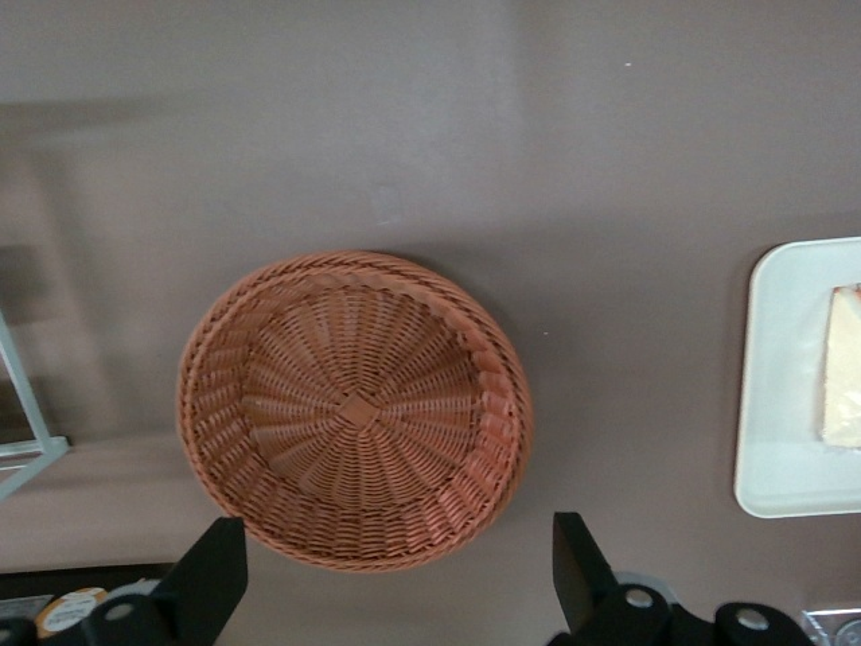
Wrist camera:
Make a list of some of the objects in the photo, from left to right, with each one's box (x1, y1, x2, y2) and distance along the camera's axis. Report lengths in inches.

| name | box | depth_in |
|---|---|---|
| brown wicker basket | [178, 252, 533, 572] | 18.6 |
| white tray | [735, 238, 861, 518] | 19.3 |

